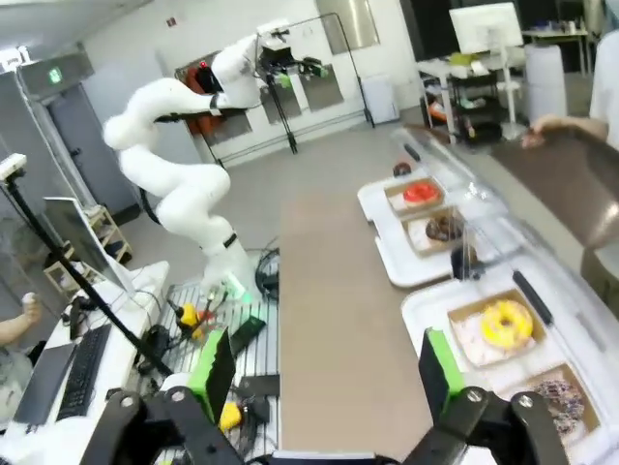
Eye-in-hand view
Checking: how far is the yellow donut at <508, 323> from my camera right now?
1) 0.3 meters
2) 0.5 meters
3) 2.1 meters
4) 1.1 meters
2
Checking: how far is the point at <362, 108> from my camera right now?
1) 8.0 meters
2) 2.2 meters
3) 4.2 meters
3
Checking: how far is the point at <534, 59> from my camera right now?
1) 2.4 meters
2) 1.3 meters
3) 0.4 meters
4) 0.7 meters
1
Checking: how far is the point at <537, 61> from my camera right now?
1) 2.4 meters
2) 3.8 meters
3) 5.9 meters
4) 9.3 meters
1
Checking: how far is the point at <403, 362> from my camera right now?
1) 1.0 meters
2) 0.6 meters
2
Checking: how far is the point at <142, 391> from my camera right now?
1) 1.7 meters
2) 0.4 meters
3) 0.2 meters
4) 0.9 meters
4
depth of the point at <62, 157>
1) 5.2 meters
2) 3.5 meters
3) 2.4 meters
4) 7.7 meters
2
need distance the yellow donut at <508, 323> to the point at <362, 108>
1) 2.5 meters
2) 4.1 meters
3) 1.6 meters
2
